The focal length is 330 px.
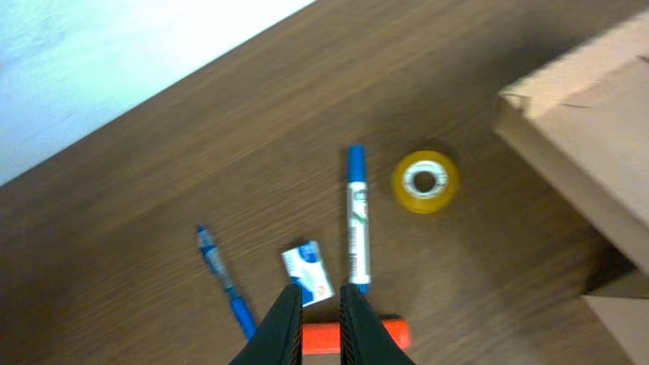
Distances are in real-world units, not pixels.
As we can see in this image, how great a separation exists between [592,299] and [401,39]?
30.2 centimetres

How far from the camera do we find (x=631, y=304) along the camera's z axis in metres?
0.21

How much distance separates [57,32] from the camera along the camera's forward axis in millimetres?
329

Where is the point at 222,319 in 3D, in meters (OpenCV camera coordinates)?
(-0.101, 0.134, 0.323)

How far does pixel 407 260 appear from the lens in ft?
0.98

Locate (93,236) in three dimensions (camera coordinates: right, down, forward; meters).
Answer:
(-0.276, 0.063, 0.388)

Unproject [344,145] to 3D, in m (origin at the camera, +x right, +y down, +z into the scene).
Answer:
(0.020, -0.040, 0.346)

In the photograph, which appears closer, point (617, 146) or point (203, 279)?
point (617, 146)

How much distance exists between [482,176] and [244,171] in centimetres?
24.2

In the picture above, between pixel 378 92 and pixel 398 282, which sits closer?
pixel 398 282

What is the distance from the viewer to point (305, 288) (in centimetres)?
29.5

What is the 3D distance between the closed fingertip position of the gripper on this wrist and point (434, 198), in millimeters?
219

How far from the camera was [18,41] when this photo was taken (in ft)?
1.06

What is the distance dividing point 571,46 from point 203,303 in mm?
447

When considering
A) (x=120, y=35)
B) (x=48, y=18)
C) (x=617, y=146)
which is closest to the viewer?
(x=617, y=146)

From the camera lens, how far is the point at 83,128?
432 millimetres

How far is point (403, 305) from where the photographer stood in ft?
0.95

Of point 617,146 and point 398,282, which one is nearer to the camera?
point 617,146

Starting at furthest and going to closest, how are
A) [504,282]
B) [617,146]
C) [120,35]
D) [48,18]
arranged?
[120,35]
[48,18]
[504,282]
[617,146]

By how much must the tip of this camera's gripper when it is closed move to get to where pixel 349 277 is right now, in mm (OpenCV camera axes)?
(23, 53, 211)

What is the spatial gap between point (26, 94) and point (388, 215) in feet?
1.38

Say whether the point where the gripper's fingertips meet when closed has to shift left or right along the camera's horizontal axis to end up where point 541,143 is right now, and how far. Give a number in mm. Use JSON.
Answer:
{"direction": "right", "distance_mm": 147}

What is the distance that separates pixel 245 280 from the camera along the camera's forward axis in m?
0.33

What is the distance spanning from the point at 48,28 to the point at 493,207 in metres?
0.46

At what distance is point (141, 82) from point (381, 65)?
11.76 inches

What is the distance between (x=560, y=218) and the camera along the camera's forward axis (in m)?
0.28

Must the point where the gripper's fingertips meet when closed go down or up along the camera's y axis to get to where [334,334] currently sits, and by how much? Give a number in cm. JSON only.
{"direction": "down", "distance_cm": 8.7}
